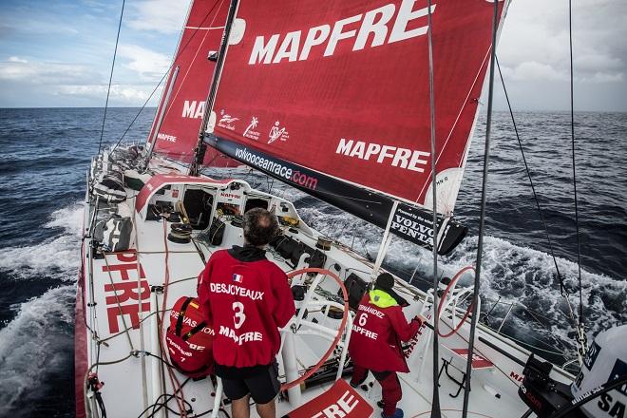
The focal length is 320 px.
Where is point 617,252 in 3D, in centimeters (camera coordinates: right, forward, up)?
(970, 1025, -138)

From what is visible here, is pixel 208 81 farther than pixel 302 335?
Yes

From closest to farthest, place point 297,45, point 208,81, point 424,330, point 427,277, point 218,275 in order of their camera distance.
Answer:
point 218,275 < point 424,330 < point 297,45 < point 208,81 < point 427,277

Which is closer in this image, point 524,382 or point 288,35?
point 524,382

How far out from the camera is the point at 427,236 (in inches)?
109

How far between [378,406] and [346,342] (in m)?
0.96

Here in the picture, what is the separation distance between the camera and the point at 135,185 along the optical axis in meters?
8.46

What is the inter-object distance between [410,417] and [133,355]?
9.10 feet

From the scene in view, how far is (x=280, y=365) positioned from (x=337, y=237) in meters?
7.83

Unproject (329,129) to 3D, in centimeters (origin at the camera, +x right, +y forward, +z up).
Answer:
(20, 405, 100)

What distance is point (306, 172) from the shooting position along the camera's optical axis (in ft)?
13.3

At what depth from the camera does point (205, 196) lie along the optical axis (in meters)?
7.14

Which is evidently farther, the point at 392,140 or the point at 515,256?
the point at 515,256

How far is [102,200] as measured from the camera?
6793mm

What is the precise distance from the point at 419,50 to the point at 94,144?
1571 inches

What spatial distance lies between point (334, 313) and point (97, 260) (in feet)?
11.7

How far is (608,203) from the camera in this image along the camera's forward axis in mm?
13828

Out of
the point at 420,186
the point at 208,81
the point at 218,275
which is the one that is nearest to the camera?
the point at 218,275

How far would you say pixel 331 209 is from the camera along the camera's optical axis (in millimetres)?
14086

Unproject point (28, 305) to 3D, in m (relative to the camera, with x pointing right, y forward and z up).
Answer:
(-5.95, 6.71, -2.02)

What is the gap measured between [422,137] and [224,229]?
13.7ft

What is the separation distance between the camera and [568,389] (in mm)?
1920

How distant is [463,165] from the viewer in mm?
3004
